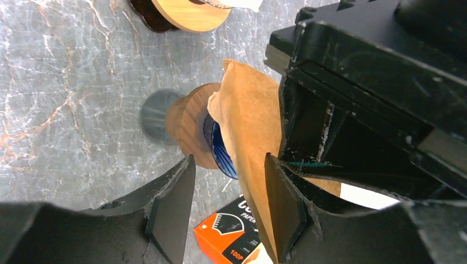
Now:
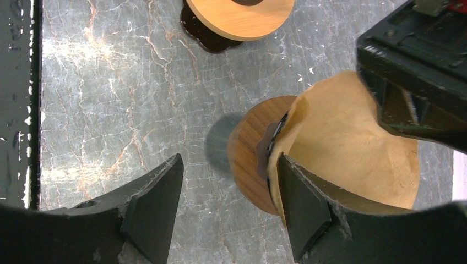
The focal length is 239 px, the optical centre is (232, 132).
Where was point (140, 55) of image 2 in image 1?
[81, 18]
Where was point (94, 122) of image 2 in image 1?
[23, 77]
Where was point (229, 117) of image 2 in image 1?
[163, 92]
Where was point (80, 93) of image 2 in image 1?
[7, 44]
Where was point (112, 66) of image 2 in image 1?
[47, 22]
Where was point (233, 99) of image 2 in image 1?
[167, 76]
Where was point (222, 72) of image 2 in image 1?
[161, 50]
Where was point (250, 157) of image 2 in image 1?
[191, 125]
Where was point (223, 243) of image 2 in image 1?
hidden
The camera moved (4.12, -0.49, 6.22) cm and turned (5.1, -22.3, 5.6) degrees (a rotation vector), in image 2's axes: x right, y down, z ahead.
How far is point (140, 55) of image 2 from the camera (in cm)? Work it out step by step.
Same point in image 1: (81, 18)
Lens distortion: small
With the camera's turn undone = (81, 18) rotated by (-5.1, 22.3, -5.6) degrees = (185, 66)
Parallax in x = 185 - 140 = 45 px
Pixels from centre = 185 - 232 = -47 px
Depth = (focal length × move right - pixels from centre × move ahead) / parallax = (239 × 4.12 - (-47) × 6.22) / 45 = (984.68 - (-292.34)) / 45 = 1277.02 / 45 = 28.4 cm
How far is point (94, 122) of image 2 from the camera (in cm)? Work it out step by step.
Same point in image 1: (23, 77)
Lens distortion: small
With the camera's turn undone = (23, 77) rotated by (-5.1, 22.3, -5.6) degrees = (149, 120)
Parallax in x = 149 - 94 = 55 px
Pixels from centre = 149 - 232 = -83 px
Depth = (focal length × move right - pixels from centre × move ahead) / parallax = (239 × 4.12 - (-83) × 6.22) / 55 = (984.68 - (-516.26)) / 55 = 1500.94 / 55 = 27.3 cm
